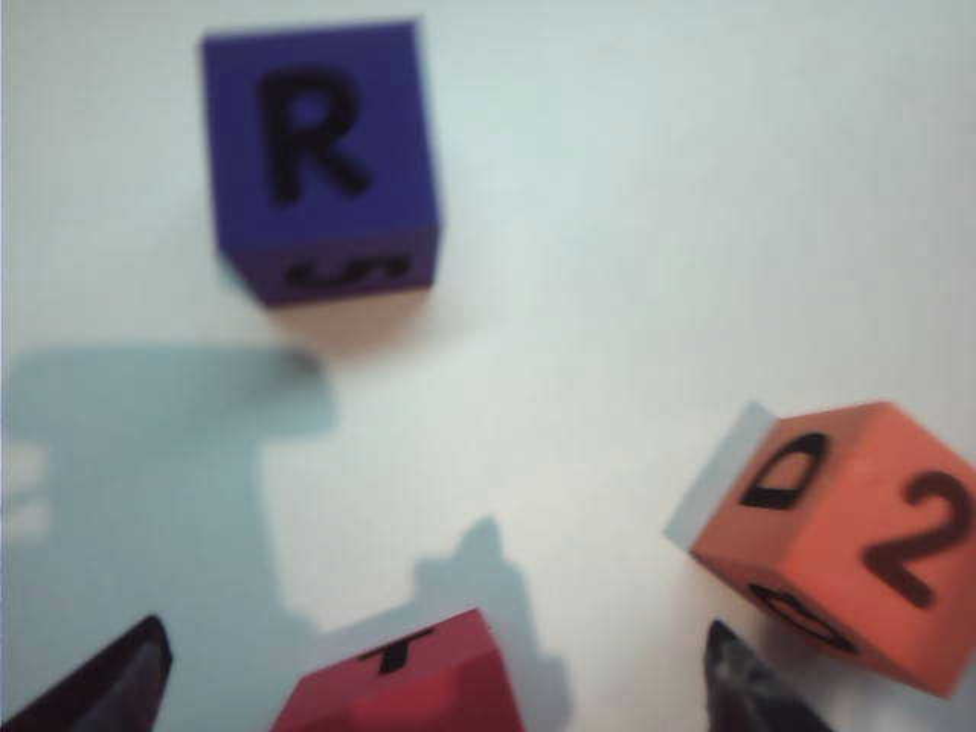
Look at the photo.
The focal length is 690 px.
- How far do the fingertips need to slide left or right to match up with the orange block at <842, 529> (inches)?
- 3.4 in right, more or less.
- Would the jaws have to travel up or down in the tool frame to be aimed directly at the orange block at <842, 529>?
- Move down.
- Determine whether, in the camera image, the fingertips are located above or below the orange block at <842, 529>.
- In the camera image, the fingertips are below the orange block at <842, 529>.
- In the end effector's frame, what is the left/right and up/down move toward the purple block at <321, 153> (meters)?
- Move 0.032 m left and 0.046 m up.
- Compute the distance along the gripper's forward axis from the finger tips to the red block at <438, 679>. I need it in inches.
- Still 1.2 in.
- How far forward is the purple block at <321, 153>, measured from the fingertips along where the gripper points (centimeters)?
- 9.3 cm.
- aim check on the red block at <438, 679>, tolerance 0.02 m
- no
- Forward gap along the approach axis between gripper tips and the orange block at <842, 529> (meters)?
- 0.058 m from the fingertips.
